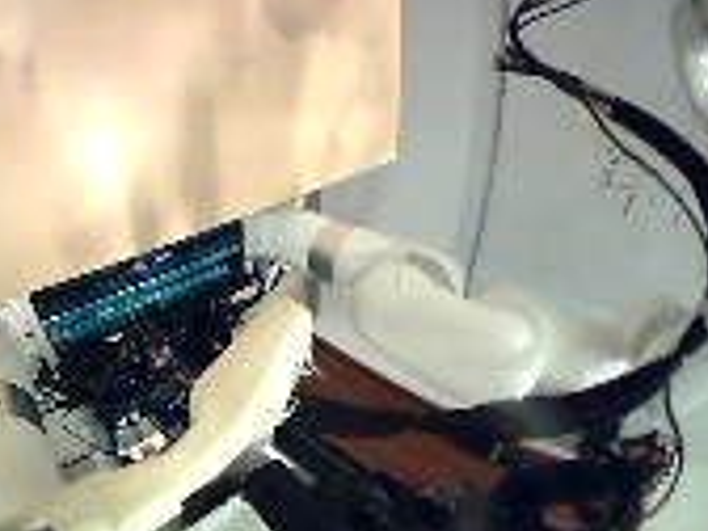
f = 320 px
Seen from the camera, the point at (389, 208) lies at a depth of 136.3 cm.
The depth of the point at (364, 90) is 55.7 cm.
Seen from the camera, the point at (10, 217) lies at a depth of 18.6 cm.
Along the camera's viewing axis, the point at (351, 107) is 54.2 cm out.
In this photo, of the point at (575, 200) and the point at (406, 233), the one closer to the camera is the point at (575, 200).
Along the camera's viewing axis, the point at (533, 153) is 97.1 cm out.
